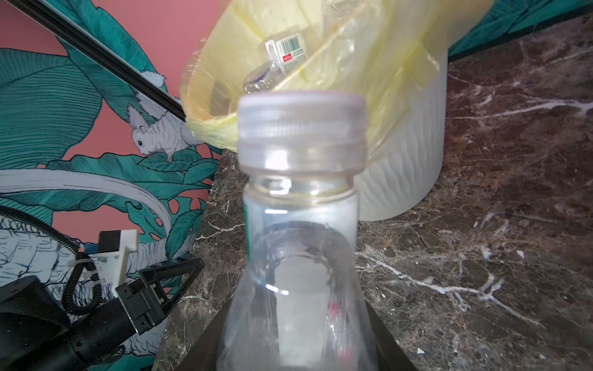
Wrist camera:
- Guess how far the spot at (x=457, y=30) is from the lens. Use a full sentence.
- The spot at (x=457, y=30) appears at a camera distance of 13.0 cm.
- Is the spot at (x=333, y=45) more in the foreground than the spot at (x=463, y=26)? Reply YES or NO.
- YES.
- depth from camera for the spot at (x=379, y=168)
Use a full sentence.
- The spot at (x=379, y=168) lies at roughly 21.6 cm from the camera.
- What's the camera depth reading for the spot at (x=74, y=328)? Use a full sentence.
- In this image, the depth of the spot at (x=74, y=328) is roughly 24.9 cm.
- Quick one: depth of the spot at (x=259, y=36)? Use a full sentence.
- The spot at (x=259, y=36) has a depth from the camera of 30.5 cm.
- How far is the spot at (x=463, y=26) located from the spot at (x=457, y=30)? Use a full sentence.
- The estimated distance from the spot at (x=457, y=30) to the spot at (x=463, y=26) is 0.6 cm.
- From the spot at (x=379, y=168), how far is the spot at (x=259, y=36)? Use a full sentence.
- A string stretched from the spot at (x=379, y=168) to the spot at (x=259, y=36) would measure 25.1 cm.
